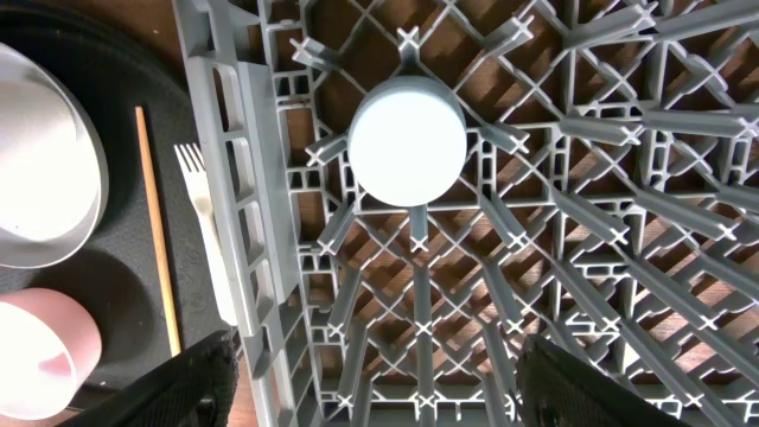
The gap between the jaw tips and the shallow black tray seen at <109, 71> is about 13 inches.
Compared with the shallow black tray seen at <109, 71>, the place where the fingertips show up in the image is lower.
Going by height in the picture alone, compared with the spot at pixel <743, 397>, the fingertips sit higher.
